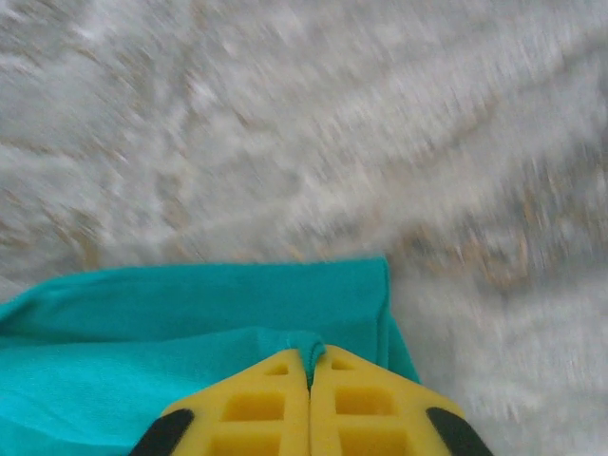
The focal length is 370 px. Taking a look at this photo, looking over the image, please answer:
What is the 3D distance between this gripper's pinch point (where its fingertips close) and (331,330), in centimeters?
5.2

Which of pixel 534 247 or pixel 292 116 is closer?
pixel 534 247

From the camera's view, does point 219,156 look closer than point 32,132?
Yes

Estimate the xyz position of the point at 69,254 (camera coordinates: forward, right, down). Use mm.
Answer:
(180, -115, 13)

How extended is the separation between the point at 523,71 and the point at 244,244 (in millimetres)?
133

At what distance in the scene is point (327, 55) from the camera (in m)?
0.162

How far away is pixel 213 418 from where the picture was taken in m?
0.062

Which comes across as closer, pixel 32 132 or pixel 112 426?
pixel 112 426

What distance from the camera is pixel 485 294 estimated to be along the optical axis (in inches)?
5.49

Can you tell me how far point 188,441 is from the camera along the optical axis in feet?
0.183

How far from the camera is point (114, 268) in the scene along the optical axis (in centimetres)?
17.3

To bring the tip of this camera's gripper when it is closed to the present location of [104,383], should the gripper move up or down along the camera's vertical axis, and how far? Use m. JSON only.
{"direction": "down", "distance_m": 0.029}

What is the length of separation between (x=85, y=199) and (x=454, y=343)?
0.179 meters

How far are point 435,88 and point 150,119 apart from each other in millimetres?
131

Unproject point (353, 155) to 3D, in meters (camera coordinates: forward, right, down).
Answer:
(0.155, 0.020, -0.031)

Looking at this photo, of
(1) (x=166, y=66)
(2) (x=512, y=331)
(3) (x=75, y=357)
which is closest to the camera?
(2) (x=512, y=331)

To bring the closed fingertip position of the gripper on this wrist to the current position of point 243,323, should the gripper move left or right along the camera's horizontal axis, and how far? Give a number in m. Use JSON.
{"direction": "left", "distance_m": 0.026}

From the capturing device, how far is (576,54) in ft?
0.462

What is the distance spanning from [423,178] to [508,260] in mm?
45

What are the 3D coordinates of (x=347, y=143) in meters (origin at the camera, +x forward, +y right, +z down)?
(0.156, 0.018, -0.036)

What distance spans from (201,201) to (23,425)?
12.3cm

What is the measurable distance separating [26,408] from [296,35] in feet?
0.661

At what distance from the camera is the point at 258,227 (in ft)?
0.528

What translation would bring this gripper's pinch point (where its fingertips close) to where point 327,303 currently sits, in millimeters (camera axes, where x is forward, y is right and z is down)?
(54, 8, -6)

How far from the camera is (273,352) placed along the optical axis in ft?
0.466

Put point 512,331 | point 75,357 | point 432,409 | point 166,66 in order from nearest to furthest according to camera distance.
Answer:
point 432,409 → point 512,331 → point 75,357 → point 166,66

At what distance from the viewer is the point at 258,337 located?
0.147m
